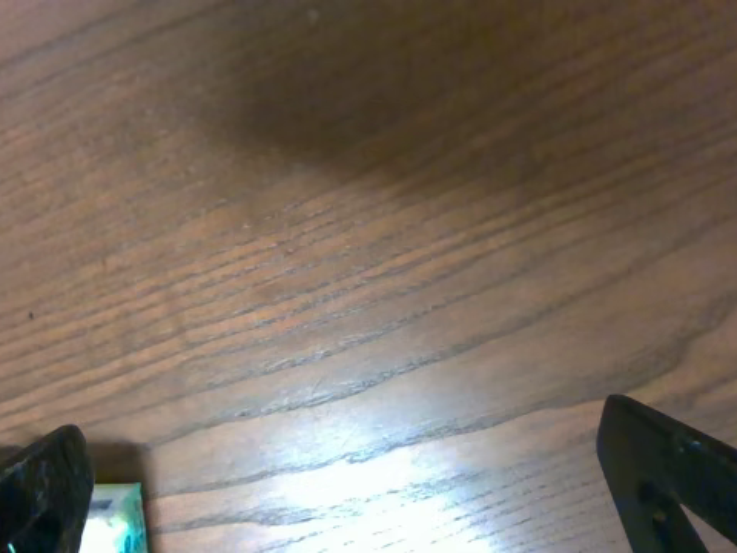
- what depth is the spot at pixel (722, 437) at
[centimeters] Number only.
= 18.9
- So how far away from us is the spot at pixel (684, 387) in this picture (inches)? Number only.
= 7.4
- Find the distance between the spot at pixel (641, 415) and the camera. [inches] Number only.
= 3.4
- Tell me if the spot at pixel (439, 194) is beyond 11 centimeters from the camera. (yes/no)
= Yes
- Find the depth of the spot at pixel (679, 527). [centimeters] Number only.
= 8.5
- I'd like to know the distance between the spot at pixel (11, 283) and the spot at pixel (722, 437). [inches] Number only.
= 10.8
